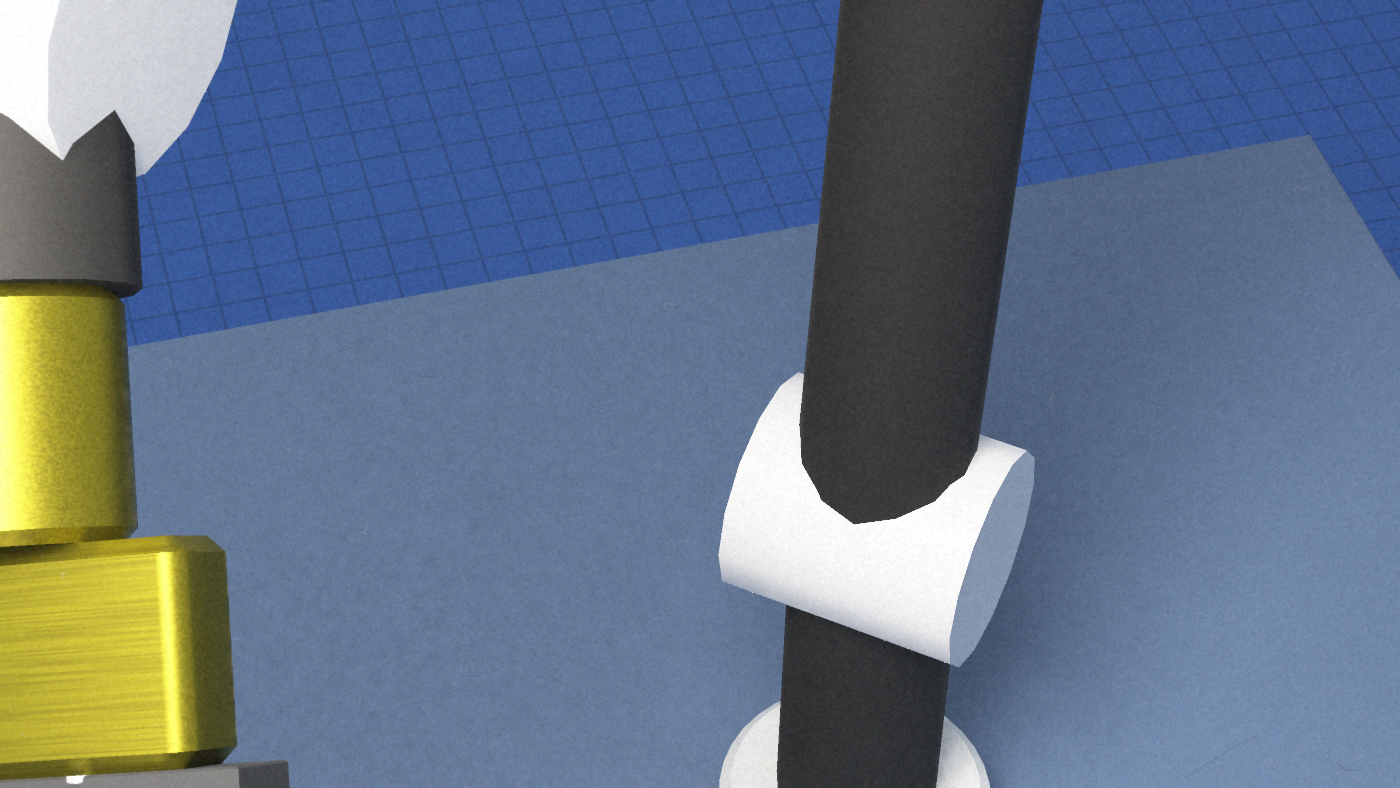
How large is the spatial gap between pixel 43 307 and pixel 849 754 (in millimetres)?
518

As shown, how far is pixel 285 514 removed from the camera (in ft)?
4.249

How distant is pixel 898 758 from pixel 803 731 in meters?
0.034

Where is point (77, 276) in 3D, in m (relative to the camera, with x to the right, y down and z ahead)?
(-0.123, -0.023, 0.641)

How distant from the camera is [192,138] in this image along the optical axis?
8.637 feet

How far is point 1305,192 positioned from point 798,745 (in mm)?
450

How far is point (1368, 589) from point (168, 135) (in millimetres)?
717

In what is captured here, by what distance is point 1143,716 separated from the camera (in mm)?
1231

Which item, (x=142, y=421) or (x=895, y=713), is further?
(x=142, y=421)

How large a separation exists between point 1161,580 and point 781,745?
0.216 m

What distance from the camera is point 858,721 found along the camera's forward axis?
109.2 cm

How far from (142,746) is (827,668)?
1.545 ft

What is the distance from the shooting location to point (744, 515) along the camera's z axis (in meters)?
1.037

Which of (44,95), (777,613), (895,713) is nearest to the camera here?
(44,95)

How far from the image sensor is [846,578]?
1.031 meters

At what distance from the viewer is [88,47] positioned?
25.08 inches

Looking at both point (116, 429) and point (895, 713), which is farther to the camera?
point (895, 713)

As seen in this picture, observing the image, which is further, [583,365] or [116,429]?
[583,365]

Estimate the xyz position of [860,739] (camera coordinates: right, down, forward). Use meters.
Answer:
(0.054, 0.117, 1.098)

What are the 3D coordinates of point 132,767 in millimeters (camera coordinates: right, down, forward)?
(-111, 73, 636)

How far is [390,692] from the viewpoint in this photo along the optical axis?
123.3 cm

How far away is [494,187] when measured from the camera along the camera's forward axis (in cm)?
259.8

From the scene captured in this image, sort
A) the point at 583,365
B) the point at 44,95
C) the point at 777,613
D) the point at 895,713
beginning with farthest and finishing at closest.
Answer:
the point at 583,365 → the point at 777,613 → the point at 895,713 → the point at 44,95
